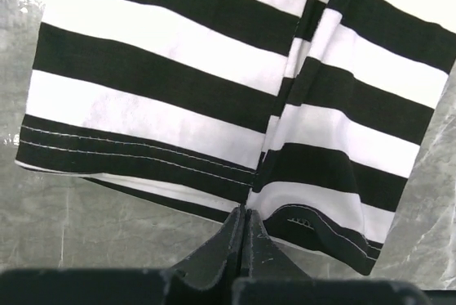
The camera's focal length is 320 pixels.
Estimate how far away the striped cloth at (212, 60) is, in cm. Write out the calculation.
Real size ≈ 19.3 cm
Edges: (46, 8), (426, 127)
Apparent size = √((426 - 46)² + (127 - 8)²) = 398 px
Depth = focal length · real size / apparent size = 320 · 19.3 / 398 = 15.5 cm
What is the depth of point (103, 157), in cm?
14.9
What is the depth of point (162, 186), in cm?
16.0
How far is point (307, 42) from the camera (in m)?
0.16
